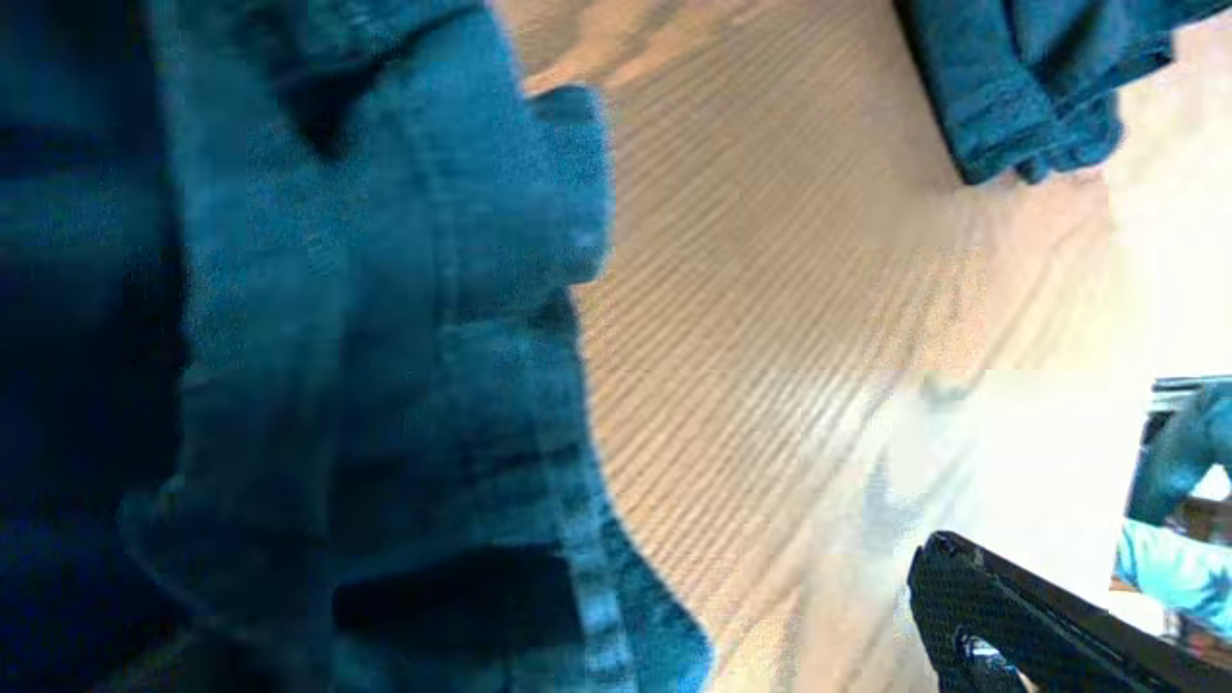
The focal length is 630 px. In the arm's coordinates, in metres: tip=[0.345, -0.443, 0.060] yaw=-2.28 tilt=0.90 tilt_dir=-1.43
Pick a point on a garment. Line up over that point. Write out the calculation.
Garment: at (1050, 64)
Spot straight below the gripper: (435, 528)
Error right in the picture ≈ 0.330 m
Error up in the picture ≈ 0.240 m
Picture right, in the arm's axes = (cos(yaw), sin(yaw)) = (cos(-2.28), sin(-2.28)) = (-0.651, -0.759)
Picture up, in the arm's axes = (-sin(yaw), cos(yaw)) = (0.759, -0.651)
Move = error right × picture right + error up × picture up = 0.330 × (-0.651, -0.759) + 0.240 × (0.759, -0.651) = (-0.033, -0.407) m
New position = tip + move = (0.345, -0.443) + (-0.033, -0.407) = (0.312, -0.850) m
Length of the move = √((-0.033)² + (-0.407)²) = 0.408 m
Lined up already (within 0.02 m)? 0.408 ≥ 0.02, so no
